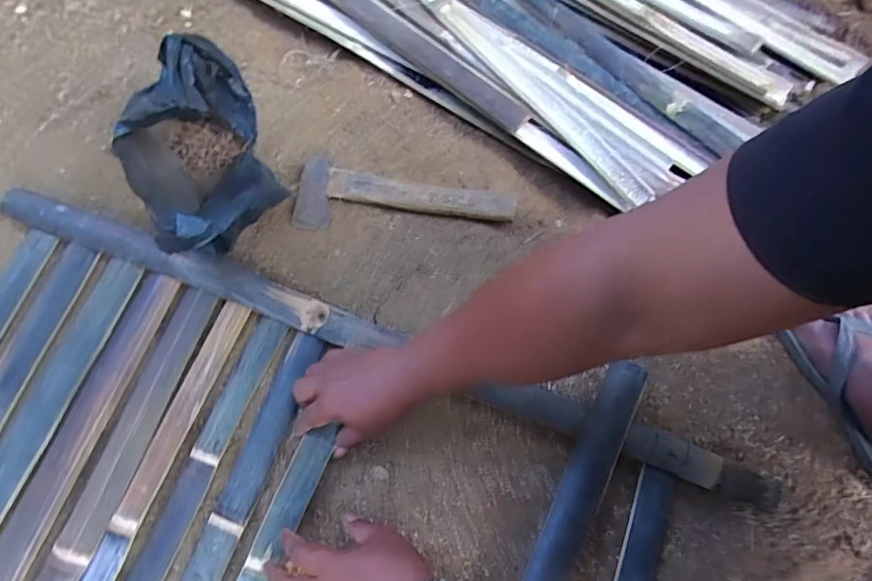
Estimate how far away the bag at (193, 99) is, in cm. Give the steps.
Opposite edges: (163, 37), (253, 222)
True span: about 22.8 cm
Span in pixels = sqrt((253 - 163)^2 + (222 - 37)^2) = 206 px
Focal length: about 480 px
Distance from the camera = focal length * true span / span in pixels = 480 * 22.8 / 206 = 53.1 cm
